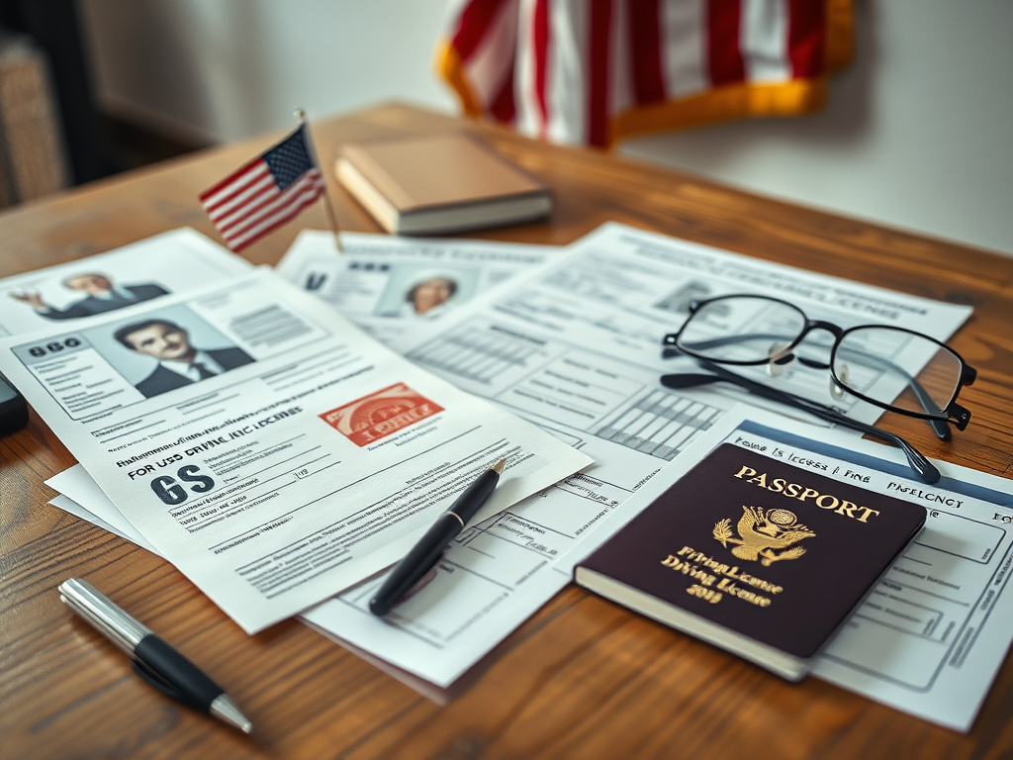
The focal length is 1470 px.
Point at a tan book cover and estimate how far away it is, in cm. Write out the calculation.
Location: (439, 183)
Opposite edges: (336, 171), (551, 198)
Size in pixels = √((551 − 336)² + (198 − 171)²) = 217 px
Physical size ≈ 12.4 cm
Depth = focal length × physical size / size in pixels = 1470 × 12.4 / 217 = 84.0 cm
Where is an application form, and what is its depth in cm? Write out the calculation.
Location: (586, 409)
Opposite edges: (351, 642), (742, 259)
Size in pixels = √((742 − 351)² + (642 − 259)²) = 547 px
Physical size ≈ 24.8 cm
Depth = focal length × physical size / size in pixels = 1470 × 24.8 / 547 = 66.6 cm
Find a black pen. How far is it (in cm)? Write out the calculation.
Location: (151, 655)
Opposite edges: (59, 584), (248, 731)
Size in pixels = √((248 − 59)² + (731 − 584)²) = 239 px
Physical size ≈ 8.6 cm
Depth = focal length × physical size / size in pixels = 1470 × 8.6 / 239 = 52.9 cm
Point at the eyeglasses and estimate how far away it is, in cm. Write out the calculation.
Location: (847, 365)
Opposite edges: (668, 334), (968, 414)
Size in pixels = √((968 − 668)² + (414 − 334)²) = 310 px
Physical size ≈ 14.5 cm
Depth = focal length × physical size / size in pixels = 1470 × 14.5 / 310 = 68.8 cm
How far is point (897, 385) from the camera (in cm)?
66.7
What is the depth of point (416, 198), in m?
0.821
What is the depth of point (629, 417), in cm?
64.3
